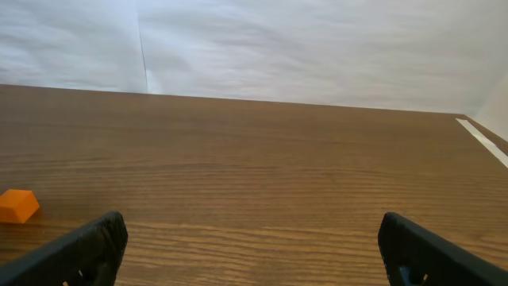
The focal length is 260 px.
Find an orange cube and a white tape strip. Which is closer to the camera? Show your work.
Orange cube: at (18, 201), depth ≈ 28.8 cm
White tape strip: at (487, 143), depth ≈ 55.4 cm
Comparison: 28.8 < 55.4
Closer to the camera: orange cube
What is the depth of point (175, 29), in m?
0.55
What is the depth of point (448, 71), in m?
0.60
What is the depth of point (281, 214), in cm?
34.0
